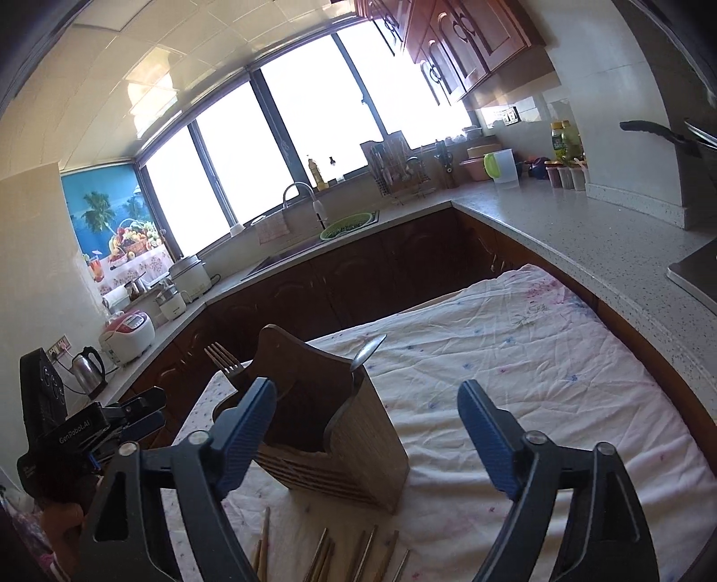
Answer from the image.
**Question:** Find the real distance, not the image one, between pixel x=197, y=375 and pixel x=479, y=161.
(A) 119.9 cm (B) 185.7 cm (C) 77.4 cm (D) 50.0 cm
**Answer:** B

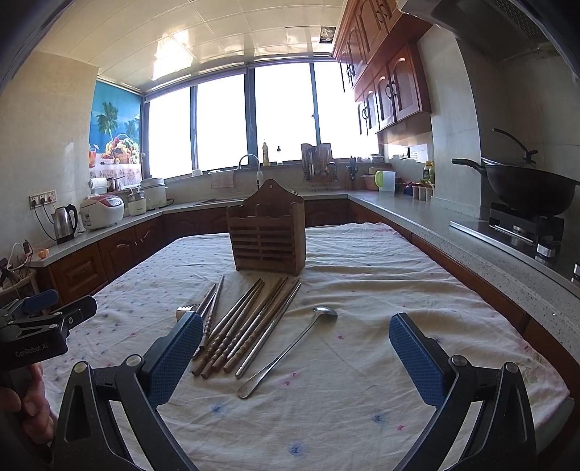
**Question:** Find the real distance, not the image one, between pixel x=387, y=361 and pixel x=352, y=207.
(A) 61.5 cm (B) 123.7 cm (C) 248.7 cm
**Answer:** B

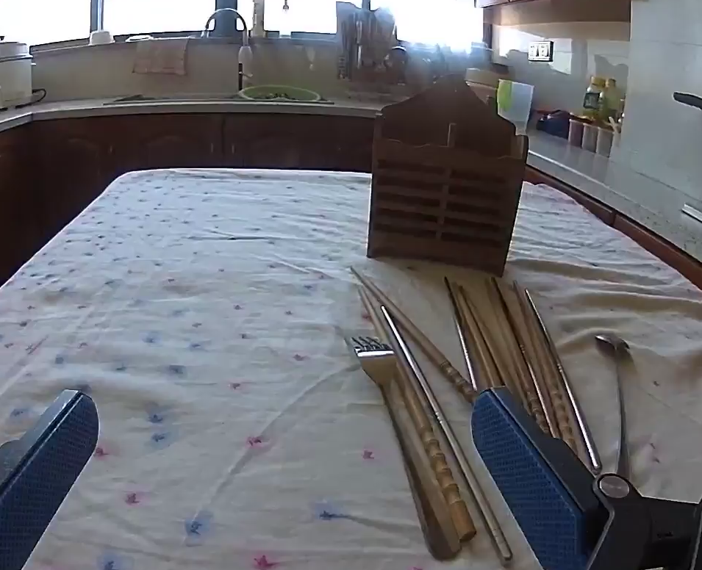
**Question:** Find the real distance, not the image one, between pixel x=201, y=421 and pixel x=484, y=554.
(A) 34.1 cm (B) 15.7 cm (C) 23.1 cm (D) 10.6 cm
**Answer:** B

